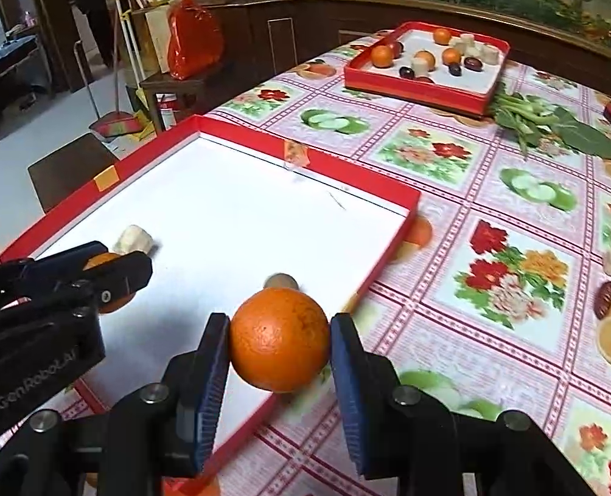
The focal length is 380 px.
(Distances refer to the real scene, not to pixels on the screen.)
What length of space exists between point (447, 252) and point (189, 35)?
123.0 cm

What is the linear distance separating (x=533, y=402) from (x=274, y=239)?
189mm

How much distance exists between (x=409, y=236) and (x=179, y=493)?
208 millimetres

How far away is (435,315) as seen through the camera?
0.205 metres

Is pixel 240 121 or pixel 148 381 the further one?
pixel 240 121

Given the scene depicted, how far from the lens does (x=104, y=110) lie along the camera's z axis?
82.90 inches

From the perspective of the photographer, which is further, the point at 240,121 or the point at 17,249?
the point at 240,121

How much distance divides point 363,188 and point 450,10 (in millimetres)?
967

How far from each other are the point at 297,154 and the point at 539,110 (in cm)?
28.3

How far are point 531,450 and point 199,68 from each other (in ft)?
4.553

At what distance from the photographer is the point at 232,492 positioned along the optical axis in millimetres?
142

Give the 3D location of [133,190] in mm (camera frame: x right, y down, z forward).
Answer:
(-146, -48, 294)

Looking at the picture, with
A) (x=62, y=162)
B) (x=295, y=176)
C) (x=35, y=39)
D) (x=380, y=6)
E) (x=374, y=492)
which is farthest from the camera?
(x=35, y=39)

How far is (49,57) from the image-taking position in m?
2.321

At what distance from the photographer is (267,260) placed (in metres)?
0.236

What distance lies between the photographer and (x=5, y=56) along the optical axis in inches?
75.68

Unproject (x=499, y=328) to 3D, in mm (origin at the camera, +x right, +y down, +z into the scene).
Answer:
(112, 47, 193)

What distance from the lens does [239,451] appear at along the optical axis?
15.7cm

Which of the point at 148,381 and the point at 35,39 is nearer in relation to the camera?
the point at 148,381

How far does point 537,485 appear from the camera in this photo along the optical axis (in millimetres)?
50

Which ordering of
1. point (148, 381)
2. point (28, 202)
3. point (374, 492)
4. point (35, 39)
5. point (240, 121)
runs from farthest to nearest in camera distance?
point (35, 39) > point (28, 202) > point (240, 121) > point (148, 381) > point (374, 492)

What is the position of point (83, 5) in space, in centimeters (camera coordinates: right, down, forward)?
(-193.3, -215.2, 236.4)

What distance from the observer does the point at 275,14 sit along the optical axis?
1.131m
